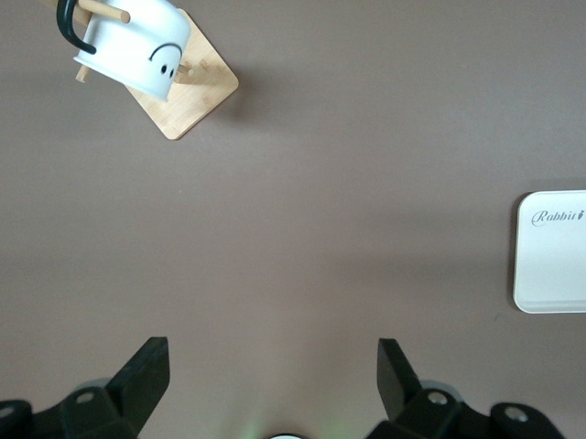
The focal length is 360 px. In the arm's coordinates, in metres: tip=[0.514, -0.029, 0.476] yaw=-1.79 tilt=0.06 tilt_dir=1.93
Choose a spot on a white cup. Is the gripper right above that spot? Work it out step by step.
White cup: pixel (139, 52)
Where the gripper would land: (304, 225)
Offset right in the image: about -0.140 m
Offset up in the image: about 0.201 m
Image right, in the arm's axes = (cos(yaw), sin(yaw)) = (cos(-1.79), sin(-1.79)) = (-0.217, -0.976)
Image up, in the arm's axes = (-sin(yaw), cos(yaw)) = (0.976, -0.217)
Move = offset right * image right + offset up * image up = -0.140 * (-0.217, -0.976) + 0.201 * (0.976, -0.217) = (0.227, 0.093) m
Target = tip + move = (0.514, -0.029) + (0.227, 0.093) = (0.741, 0.064) m
Distance to move = sqrt(0.227^2 + 0.093^2) = 0.245 m
Lined up (within 0.02 m)? 0.245 >= 0.02, so no
